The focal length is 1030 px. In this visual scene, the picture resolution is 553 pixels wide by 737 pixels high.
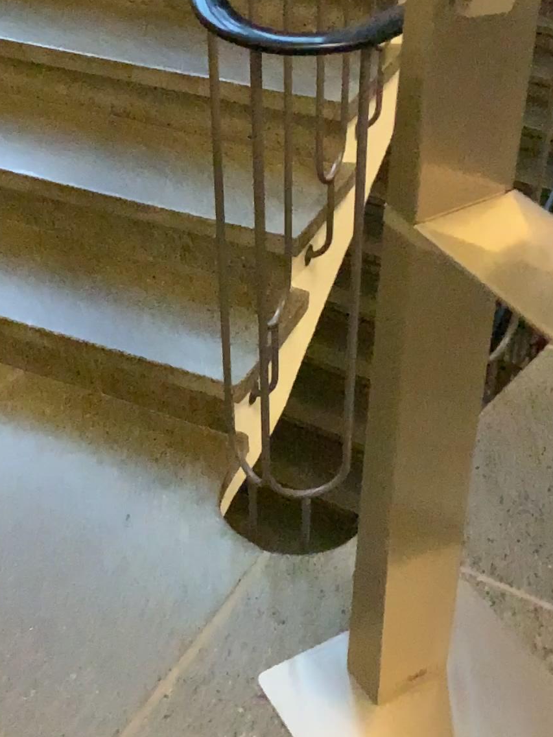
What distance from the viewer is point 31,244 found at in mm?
2299

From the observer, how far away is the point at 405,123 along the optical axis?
3.34ft

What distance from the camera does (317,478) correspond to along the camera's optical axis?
194 cm

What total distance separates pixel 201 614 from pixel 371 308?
74cm

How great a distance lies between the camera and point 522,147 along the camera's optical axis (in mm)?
2118

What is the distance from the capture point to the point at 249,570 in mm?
1782

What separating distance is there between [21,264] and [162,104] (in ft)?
1.73

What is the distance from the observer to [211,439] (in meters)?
2.06

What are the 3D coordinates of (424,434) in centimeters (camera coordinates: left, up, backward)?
(-18, -8, -129)

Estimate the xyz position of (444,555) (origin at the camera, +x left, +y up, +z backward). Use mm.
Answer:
(-238, -266, -1497)

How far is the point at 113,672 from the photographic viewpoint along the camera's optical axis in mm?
1619

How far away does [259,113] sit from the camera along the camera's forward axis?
2.33 meters

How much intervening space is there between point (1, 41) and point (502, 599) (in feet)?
5.82

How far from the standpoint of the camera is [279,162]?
7.35 ft

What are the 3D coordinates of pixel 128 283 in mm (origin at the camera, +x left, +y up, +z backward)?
(316, 181, -2184)

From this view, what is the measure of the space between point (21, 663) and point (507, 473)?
0.93 m

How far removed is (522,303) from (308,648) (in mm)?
865
